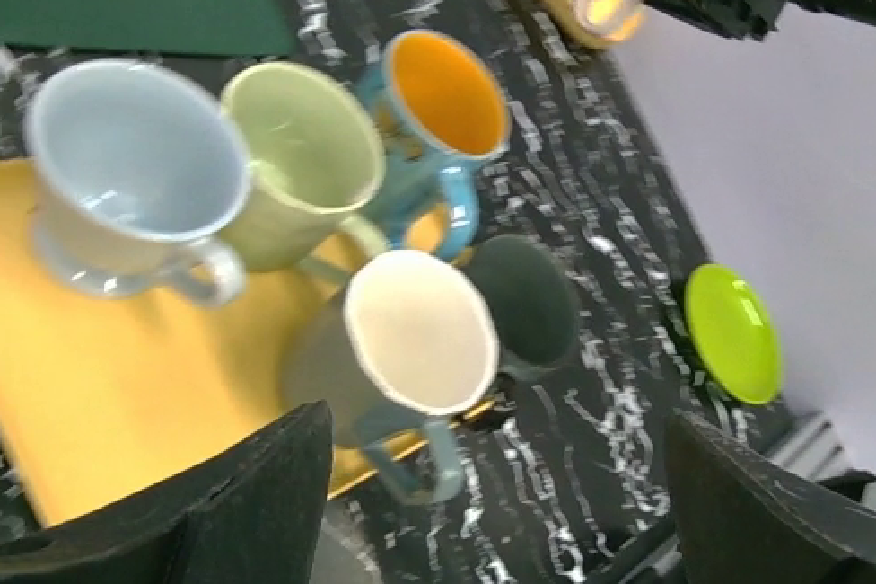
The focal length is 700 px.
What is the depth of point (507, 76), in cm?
65.0
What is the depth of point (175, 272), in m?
0.330
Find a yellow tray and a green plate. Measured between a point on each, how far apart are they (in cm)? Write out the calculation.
Yellow tray: pixel (106, 396), depth ~ 33.8 cm
Green plate: pixel (733, 333), depth ~ 73.2 cm
Difference in the image plane ~ 43.1 cm
Depth difference = 73.2 - 33.8 = 39.4 cm
Distance = sqrt(difference in the image plane**2 + depth difference**2) = sqrt(43.1**2 + 39.4**2) = 58.4 cm
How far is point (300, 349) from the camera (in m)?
0.363
